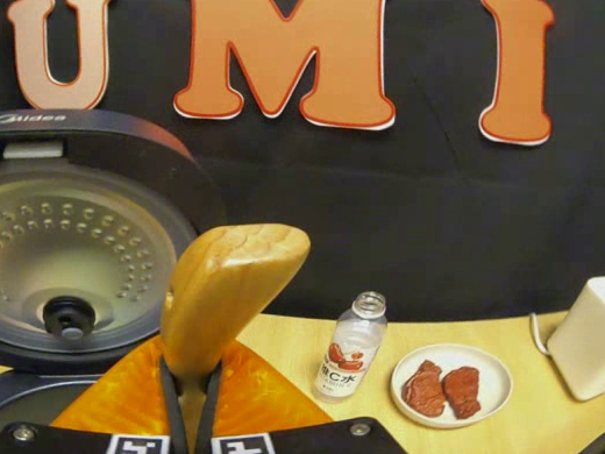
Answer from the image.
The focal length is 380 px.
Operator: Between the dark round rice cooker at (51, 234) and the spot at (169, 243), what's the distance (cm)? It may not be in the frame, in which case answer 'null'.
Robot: about 7.3 centimeters
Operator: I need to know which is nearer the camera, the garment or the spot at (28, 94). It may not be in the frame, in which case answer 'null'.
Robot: null
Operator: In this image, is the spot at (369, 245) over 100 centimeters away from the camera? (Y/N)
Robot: N
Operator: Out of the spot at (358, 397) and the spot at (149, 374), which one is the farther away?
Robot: the spot at (358, 397)
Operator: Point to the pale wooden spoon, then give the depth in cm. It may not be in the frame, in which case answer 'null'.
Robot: (230, 295), 9.7 centimeters
